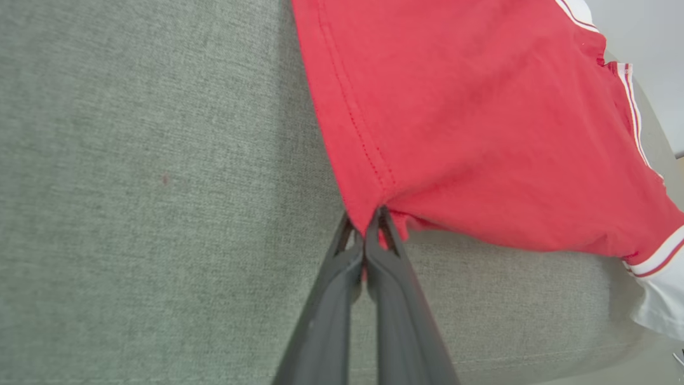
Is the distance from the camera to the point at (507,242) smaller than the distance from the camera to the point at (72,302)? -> No.
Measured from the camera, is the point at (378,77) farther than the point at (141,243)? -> Yes.
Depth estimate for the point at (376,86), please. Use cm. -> About 15.9 cm.
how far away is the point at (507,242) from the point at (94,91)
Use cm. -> About 21.0 cm.
